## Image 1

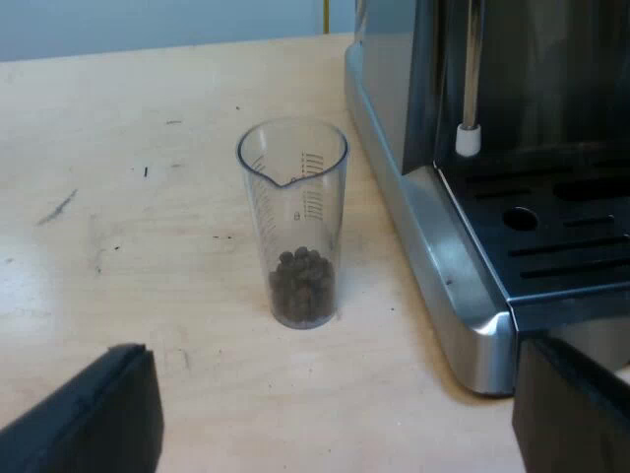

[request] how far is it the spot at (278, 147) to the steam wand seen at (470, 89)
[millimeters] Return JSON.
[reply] {"value_mm": 102}
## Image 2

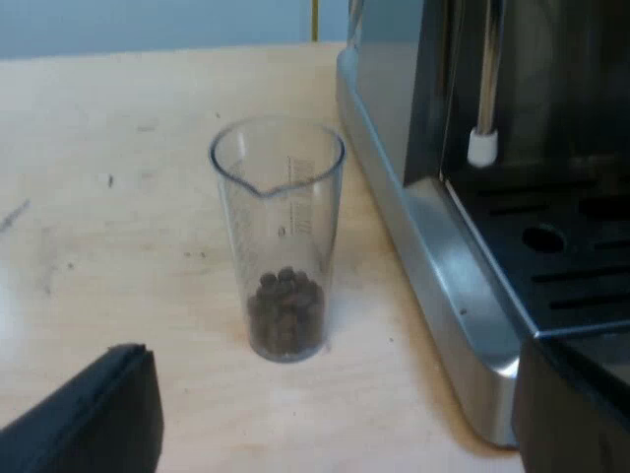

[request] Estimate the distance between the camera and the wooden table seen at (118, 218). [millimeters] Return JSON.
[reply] {"value_mm": 369}
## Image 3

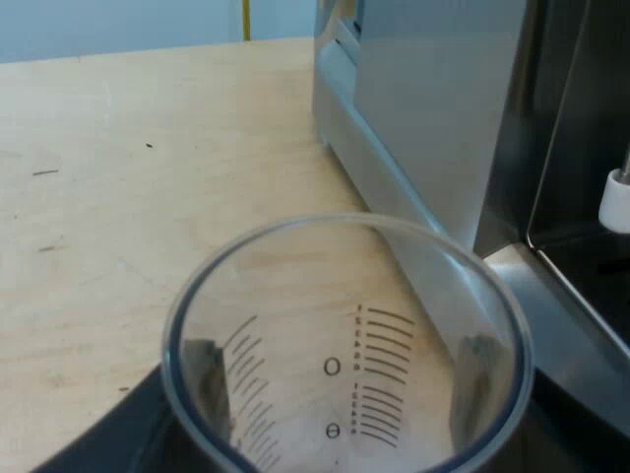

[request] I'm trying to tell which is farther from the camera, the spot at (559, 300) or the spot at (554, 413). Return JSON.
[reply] {"value": "spot at (559, 300)"}
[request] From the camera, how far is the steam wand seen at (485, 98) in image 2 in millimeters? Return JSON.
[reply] {"value_mm": 264}
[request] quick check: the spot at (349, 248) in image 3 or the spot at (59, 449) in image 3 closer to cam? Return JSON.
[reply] {"value": "spot at (349, 248) in image 3"}
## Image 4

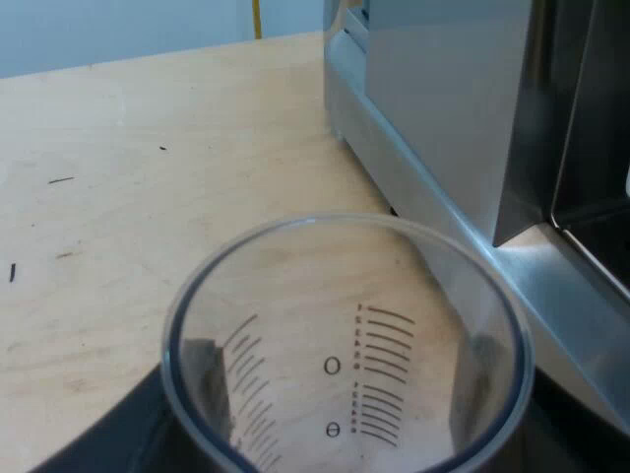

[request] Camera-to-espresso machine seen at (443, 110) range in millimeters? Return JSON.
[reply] {"value_mm": 202}
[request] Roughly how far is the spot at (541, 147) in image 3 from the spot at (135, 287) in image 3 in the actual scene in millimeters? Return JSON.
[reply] {"value_mm": 168}
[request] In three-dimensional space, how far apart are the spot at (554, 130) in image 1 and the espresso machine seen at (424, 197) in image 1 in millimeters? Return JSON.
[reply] {"value_mm": 92}
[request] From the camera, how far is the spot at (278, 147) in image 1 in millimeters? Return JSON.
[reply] {"value_mm": 297}
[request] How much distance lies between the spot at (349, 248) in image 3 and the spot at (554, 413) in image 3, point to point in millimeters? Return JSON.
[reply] {"value_mm": 42}
